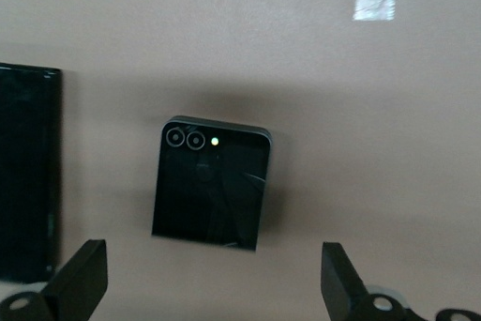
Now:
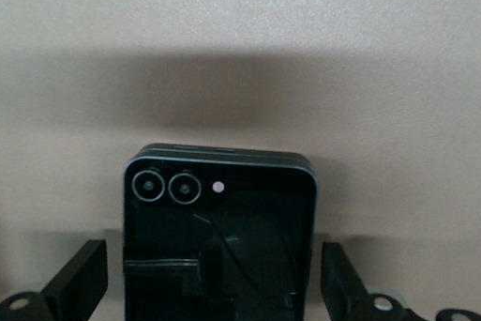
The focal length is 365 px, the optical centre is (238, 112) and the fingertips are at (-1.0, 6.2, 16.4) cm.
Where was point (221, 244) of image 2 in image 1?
[214, 174]
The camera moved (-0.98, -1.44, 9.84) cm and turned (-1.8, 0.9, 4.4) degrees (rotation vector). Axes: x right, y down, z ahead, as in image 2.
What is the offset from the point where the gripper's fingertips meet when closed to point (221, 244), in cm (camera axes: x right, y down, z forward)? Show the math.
In image 1: (214, 174)
Lens distortion: small
With the camera's turn undone = (214, 174) rotated by (1.8, -0.9, -4.4) degrees = (213, 164)
Parallax in y = 164 - 244 = -80 px
Pixels from centre = 164 - 112 = 52 px
Depth = (focal length × move down - pixels from centre × move ahead) / parallax = (365 × (-1.44) - 52 × 9.84) / (-80) = (-525.6 - 511.68) / (-80) = -1037.28 / (-80) = 13.0 cm
Right of the camera = (x - centre x) × depth / focal length = (221 - 238) × 13.0 / 365 = -0.6 cm
Down from the camera = (y - centre y) × depth / focal length = (244 - 112) × 13.0 / 365 = 4.7 cm
From the fingertips = (right, down, depth) - fingertips = (-0.6, 4.7, 13.0) - (-1.0, 6.2, 16.4) = (0.4, -1.5, -3.4) cm
Between the fingers? maybe
